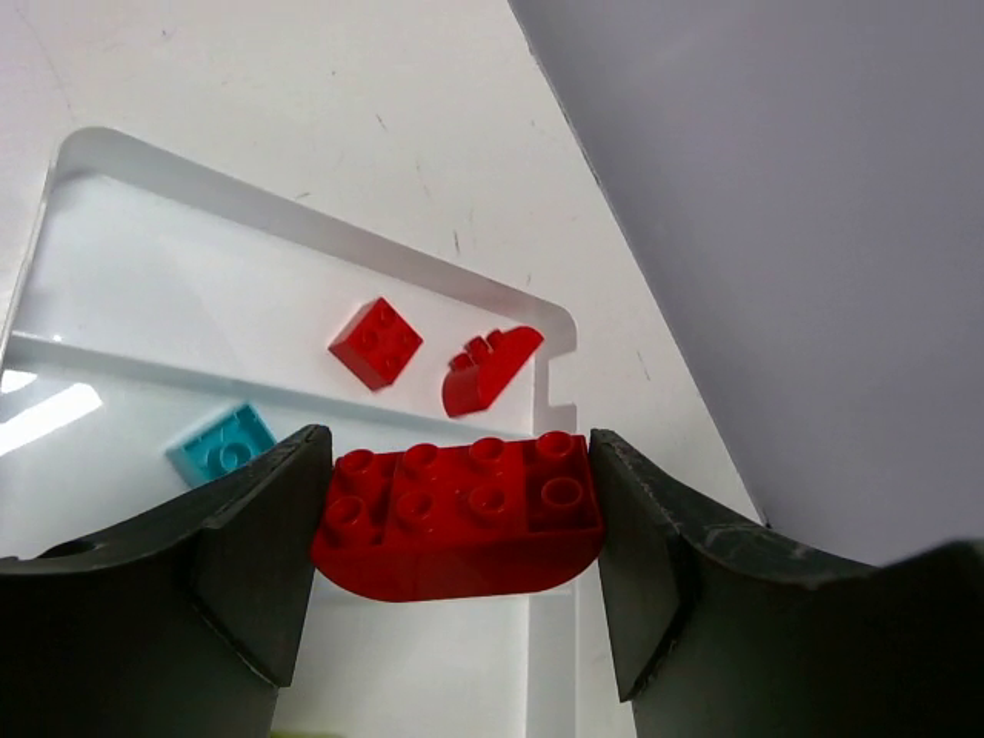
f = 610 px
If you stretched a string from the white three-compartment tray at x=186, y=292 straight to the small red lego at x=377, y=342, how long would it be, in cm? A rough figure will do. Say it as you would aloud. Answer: eight centimetres
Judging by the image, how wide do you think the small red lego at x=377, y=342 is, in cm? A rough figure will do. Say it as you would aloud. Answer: three centimetres
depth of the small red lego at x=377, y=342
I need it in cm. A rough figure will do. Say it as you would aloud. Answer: twenty-nine centimetres
